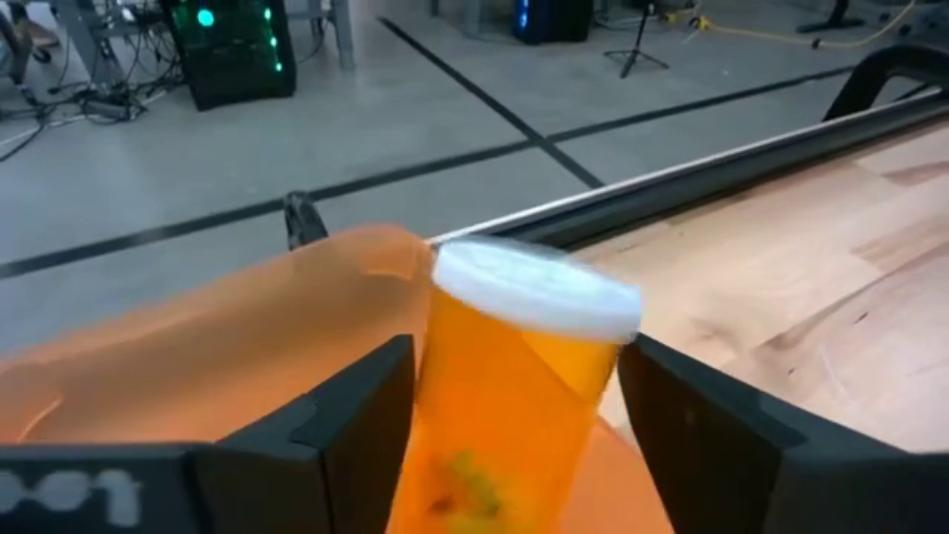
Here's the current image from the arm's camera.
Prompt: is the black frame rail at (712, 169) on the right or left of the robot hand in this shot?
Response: right

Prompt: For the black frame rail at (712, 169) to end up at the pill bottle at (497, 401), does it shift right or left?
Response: left

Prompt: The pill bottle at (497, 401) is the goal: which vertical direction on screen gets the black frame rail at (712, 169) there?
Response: down

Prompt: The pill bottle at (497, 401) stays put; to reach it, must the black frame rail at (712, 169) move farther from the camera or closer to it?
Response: closer

